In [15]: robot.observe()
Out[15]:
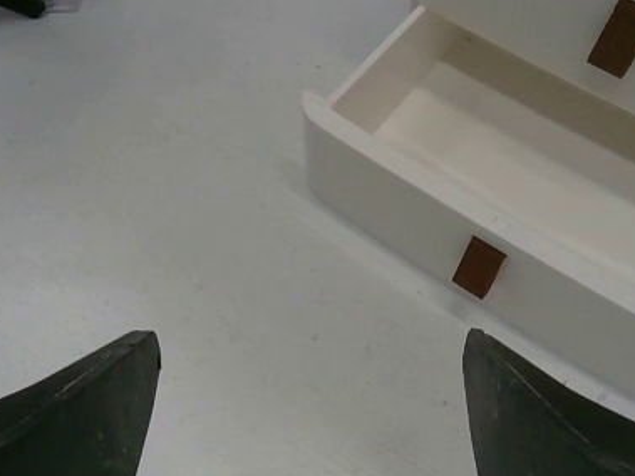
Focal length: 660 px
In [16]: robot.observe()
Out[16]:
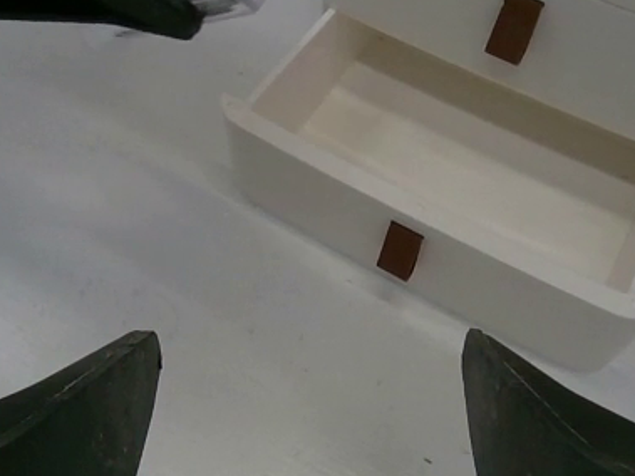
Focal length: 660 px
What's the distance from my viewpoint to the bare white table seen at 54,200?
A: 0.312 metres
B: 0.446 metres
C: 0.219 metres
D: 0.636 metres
B
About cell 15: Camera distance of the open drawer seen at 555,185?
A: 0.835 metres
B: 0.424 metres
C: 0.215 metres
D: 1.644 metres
B
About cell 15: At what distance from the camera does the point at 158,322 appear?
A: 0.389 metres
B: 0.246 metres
A
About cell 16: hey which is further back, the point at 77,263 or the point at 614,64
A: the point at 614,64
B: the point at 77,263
B
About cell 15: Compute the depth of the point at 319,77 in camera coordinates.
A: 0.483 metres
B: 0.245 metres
A
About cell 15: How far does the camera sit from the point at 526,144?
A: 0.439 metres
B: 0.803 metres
A
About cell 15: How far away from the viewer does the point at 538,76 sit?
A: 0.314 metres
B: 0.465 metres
B
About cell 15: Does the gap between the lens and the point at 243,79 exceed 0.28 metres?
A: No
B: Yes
B
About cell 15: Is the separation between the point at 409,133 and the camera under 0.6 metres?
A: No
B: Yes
B
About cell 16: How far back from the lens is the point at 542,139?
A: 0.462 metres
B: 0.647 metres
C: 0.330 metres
A
